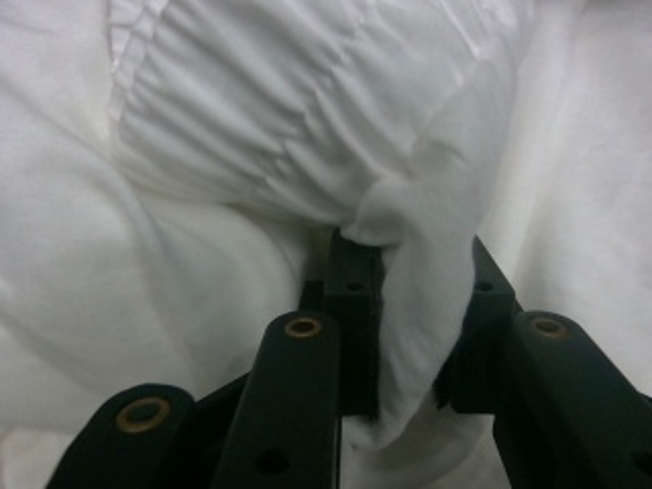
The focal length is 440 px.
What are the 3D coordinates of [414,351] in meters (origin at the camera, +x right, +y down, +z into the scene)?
(0.016, 0.019, 0.079)

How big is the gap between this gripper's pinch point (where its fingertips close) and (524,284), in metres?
0.039

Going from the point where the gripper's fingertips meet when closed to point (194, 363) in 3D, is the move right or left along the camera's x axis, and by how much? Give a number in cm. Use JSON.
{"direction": "left", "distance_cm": 4.9}

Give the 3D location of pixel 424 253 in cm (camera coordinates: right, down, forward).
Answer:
(1.8, 0.2, 8.1)

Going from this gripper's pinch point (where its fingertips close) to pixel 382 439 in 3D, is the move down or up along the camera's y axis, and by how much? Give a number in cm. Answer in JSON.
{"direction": "down", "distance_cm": 2.8}

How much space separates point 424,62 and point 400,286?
1.79 inches

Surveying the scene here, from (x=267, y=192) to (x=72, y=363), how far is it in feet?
0.201

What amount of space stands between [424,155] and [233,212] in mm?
56

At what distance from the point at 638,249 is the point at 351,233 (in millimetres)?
82

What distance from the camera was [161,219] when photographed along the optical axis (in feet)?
0.395

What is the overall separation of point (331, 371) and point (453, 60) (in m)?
0.067

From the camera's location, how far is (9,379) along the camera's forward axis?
109mm

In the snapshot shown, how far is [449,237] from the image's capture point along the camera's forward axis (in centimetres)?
8.1

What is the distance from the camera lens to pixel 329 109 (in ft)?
0.301

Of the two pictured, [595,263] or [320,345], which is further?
[595,263]

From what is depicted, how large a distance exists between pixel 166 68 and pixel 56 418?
0.085 metres

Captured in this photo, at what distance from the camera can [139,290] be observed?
0.362 feet

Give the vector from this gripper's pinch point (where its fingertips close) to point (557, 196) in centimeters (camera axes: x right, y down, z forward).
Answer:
(5.0, -2.2, 1.3)

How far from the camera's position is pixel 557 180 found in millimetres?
128

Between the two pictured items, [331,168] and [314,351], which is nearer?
[314,351]

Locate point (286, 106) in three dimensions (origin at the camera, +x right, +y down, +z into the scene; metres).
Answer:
(-0.008, -0.029, 0.095)

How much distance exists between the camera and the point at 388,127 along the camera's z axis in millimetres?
90

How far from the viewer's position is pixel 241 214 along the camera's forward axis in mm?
120

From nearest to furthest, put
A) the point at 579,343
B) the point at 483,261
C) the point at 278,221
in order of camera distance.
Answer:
the point at 579,343, the point at 483,261, the point at 278,221

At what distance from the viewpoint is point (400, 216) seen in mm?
85

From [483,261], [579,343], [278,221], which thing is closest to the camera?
[579,343]

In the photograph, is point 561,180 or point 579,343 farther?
point 561,180
